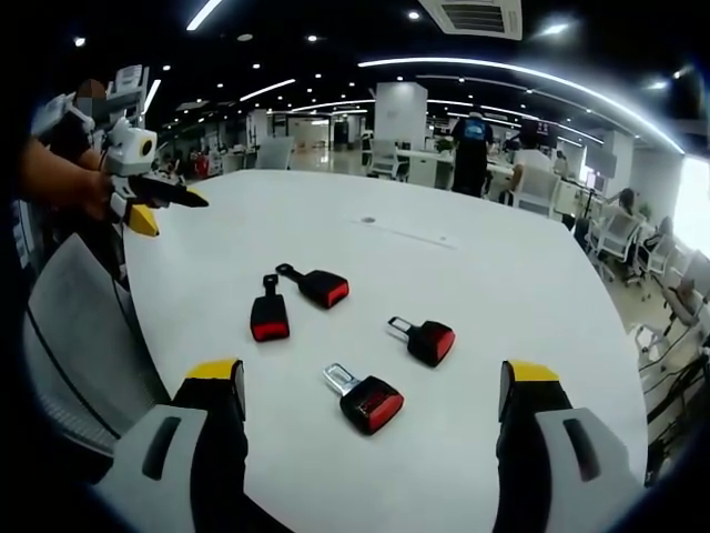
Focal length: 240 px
measured depth of the spot at pixel x=358, y=183 - 46.5in.
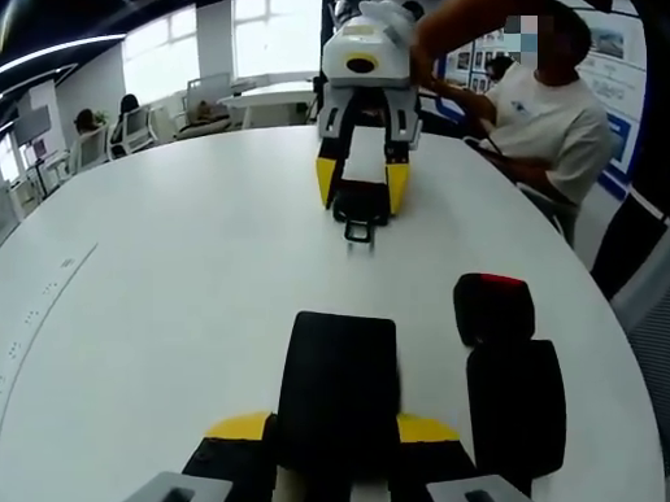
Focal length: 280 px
measured depth of the spot at pixel x=464, y=70 - 101.7in.
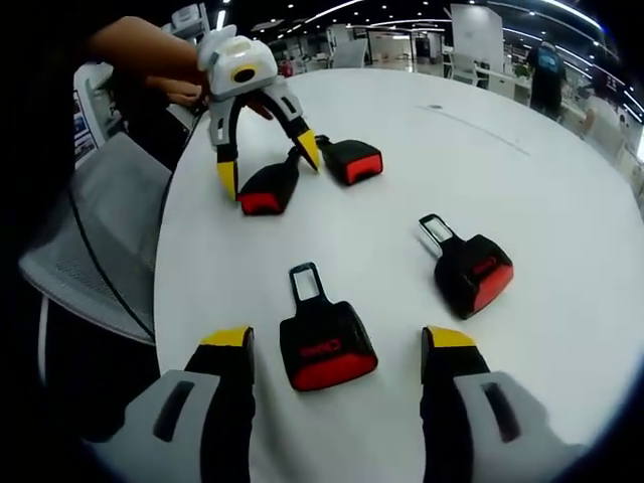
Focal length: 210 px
measured depth of the spot at pixel x=201, y=281 - 7.3in.
